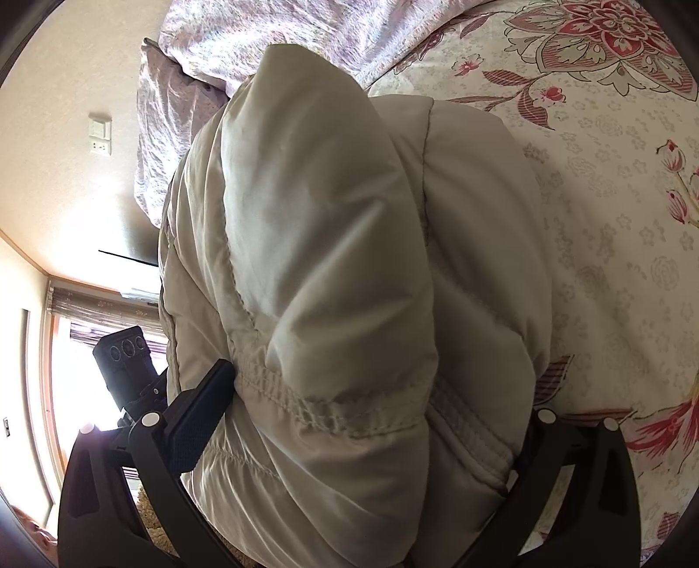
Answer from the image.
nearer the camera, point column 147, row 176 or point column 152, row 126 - Point column 152, row 126
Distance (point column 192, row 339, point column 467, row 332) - 11.8 cm
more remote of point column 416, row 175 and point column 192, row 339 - Point column 192, row 339
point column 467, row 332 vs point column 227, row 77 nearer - Point column 467, row 332
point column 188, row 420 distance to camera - 7.2 cm
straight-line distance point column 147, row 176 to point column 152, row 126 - 20.5 cm
